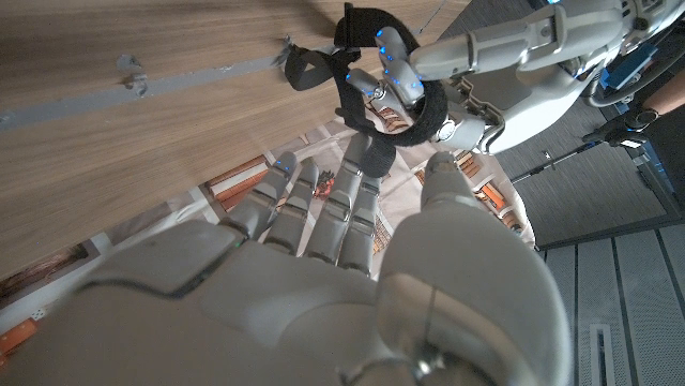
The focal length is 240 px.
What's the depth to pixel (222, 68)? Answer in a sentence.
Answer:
The distance between the camera and pixel (222, 68) comes out to 25.9 cm.
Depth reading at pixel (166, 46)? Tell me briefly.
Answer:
The distance between the lens and pixel (166, 46) is 19.9 cm.
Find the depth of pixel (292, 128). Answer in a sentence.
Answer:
The estimated depth of pixel (292, 128) from the camera is 54.3 cm.
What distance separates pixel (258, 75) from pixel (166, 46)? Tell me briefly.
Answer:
From pixel (258, 75) to pixel (166, 46) it is 12.1 cm.
